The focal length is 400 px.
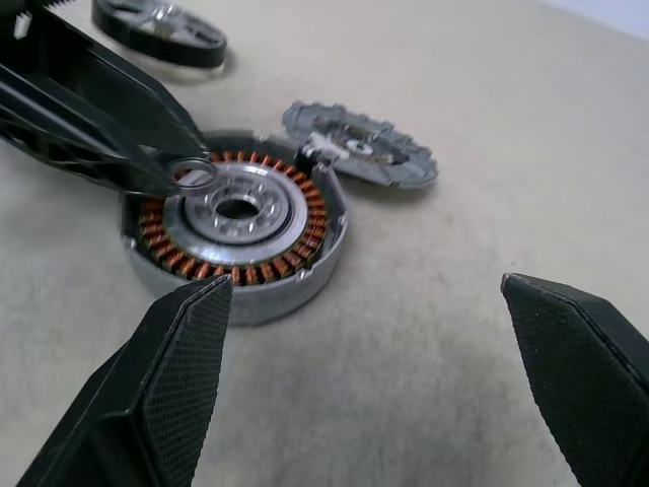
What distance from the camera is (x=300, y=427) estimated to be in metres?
0.104

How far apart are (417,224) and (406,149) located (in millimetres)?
37

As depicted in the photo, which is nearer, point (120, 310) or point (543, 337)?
point (543, 337)

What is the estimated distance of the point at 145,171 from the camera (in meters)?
0.109

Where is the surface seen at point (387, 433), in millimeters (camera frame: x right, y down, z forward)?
(18, 50, 106)

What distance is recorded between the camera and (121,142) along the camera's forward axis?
0.103 meters

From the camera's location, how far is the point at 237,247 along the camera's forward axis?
12.1cm

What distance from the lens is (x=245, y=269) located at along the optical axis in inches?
4.63

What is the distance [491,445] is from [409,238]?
7.7 cm

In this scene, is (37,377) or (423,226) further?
(423,226)

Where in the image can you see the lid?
[361,152]

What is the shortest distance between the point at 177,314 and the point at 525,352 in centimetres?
7.1

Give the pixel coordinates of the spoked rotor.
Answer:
[162,25]

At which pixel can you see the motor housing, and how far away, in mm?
(287, 273), 121 mm

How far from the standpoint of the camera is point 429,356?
0.402 feet

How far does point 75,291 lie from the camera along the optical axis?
116 millimetres

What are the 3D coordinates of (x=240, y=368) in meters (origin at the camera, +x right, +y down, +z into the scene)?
(-0.022, 0.034, 0.112)

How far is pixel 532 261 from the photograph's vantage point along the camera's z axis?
0.162 m

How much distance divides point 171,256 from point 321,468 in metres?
0.069

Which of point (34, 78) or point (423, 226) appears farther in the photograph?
point (423, 226)
